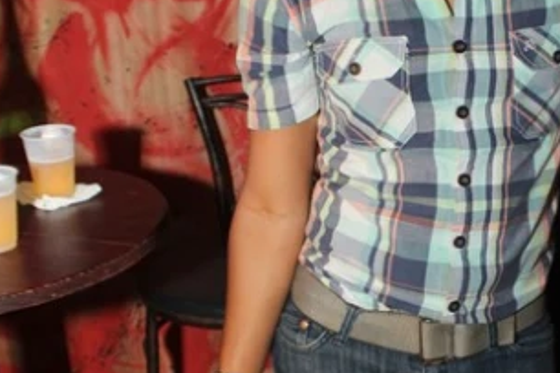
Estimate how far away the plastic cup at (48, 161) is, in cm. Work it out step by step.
Edge pixels: (48, 123), (48, 198)
Real size ≈ 13.8 cm
Apparent size = 198 - 123 = 75 px
Focal length ≈ 1150 px
Distance = focal length * real size / apparent size = 1150 * 13.8 / 75 = 211.6 cm
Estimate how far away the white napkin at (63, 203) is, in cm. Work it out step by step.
Edge pixels: (17, 193), (101, 194)
Real size ≈ 15.8 cm
Apparent size = sqrt((101 - 17)^2 + (194 - 193)^2) = 84 px
Distance = focal length * real size / apparent size = 1150 * 15.8 / 84 = 216.3 cm
